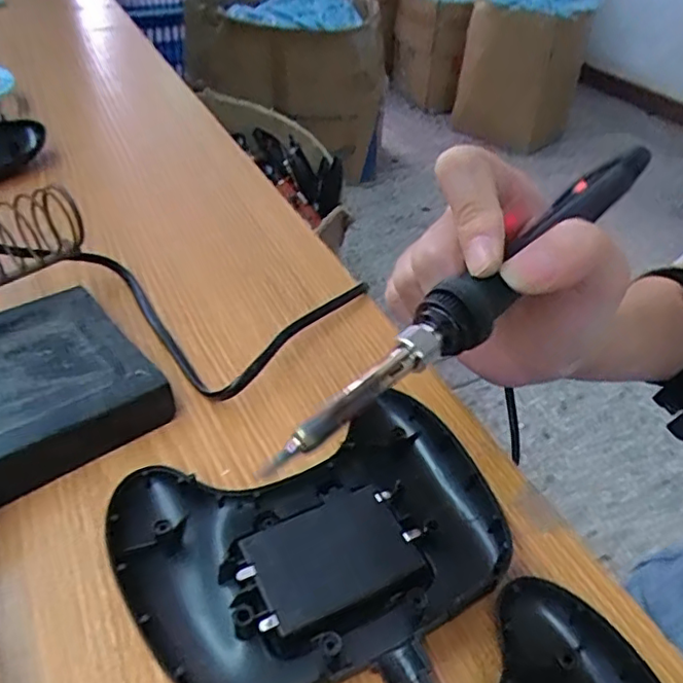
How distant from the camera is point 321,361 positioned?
0.939 ft

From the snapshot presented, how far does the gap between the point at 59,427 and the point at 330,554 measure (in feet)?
0.352

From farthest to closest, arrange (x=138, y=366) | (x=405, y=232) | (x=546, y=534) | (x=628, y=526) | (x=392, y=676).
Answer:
(x=405, y=232), (x=628, y=526), (x=138, y=366), (x=546, y=534), (x=392, y=676)

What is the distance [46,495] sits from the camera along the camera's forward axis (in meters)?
0.221

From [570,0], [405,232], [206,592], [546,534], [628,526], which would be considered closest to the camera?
[206,592]

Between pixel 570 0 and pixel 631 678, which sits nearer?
pixel 631 678

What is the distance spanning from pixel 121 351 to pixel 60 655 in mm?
115

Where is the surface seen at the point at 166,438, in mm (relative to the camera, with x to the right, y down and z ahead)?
(-70, 39, 247)

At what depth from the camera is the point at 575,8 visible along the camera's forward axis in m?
2.272

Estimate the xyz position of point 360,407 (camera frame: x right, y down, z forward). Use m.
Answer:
(0.005, 0.019, 0.174)

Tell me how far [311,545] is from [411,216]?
194.7 centimetres

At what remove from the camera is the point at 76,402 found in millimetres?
232

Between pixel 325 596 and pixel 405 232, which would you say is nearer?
pixel 325 596

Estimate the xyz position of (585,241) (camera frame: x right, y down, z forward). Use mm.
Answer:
(77, -32, 194)

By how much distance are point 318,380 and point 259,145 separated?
2.657 ft

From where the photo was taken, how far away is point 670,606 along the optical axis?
0.983 ft

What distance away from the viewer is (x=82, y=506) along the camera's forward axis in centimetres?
21.8

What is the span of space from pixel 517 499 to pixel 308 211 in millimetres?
753

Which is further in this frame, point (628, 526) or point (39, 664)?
point (628, 526)

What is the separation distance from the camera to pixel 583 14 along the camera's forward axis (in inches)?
89.86

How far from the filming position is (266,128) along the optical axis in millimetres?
1063

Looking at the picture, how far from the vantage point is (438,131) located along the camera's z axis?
277.5 cm

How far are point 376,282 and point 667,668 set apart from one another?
1562mm
